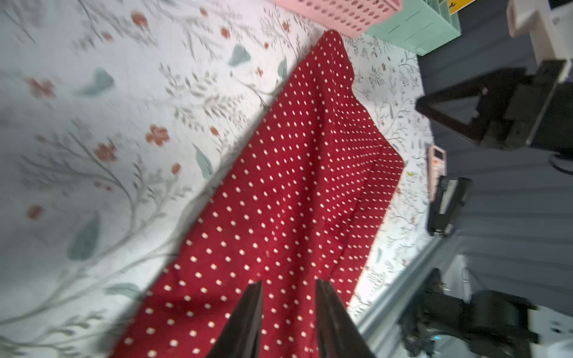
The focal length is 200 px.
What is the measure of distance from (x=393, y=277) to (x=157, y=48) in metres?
0.447

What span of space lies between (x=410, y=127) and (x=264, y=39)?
393 millimetres

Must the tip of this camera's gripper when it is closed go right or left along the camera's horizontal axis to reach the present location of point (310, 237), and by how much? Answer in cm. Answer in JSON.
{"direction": "right", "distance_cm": 2.9}

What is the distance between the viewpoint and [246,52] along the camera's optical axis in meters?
0.228

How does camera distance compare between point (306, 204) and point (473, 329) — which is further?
point (473, 329)

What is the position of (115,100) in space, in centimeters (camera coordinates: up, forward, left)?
(5.6, 15.3, 13.0)

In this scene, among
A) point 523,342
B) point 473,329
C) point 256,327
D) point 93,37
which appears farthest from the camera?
point 473,329

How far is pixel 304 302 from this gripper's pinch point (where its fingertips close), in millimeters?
149

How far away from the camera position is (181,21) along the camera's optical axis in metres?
0.189

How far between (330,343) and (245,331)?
0.029 m

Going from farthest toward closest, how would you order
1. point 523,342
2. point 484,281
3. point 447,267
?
1. point 484,281
2. point 447,267
3. point 523,342

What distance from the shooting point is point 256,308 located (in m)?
0.080

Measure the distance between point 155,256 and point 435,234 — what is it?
0.545 meters

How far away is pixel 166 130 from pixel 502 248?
0.783 meters

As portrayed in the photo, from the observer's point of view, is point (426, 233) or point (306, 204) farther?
point (426, 233)

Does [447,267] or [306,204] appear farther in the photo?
[447,267]

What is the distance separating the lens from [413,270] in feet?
1.332

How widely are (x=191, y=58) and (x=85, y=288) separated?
190mm

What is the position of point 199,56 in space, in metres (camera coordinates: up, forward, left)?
(0.111, 0.195, 0.084)

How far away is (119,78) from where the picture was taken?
0.156 metres

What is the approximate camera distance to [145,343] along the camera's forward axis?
14.2cm

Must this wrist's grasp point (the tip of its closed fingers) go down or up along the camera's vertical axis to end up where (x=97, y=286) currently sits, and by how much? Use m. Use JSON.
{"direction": "down", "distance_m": 0.019}

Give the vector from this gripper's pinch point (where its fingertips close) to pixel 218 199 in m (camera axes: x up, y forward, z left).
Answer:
(0.032, 0.091, 0.063)

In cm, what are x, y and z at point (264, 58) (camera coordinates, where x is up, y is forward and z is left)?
(13.6, 24.2, 2.6)

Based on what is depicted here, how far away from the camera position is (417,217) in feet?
1.450

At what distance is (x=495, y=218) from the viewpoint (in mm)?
521

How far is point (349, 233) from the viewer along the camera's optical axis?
285 millimetres
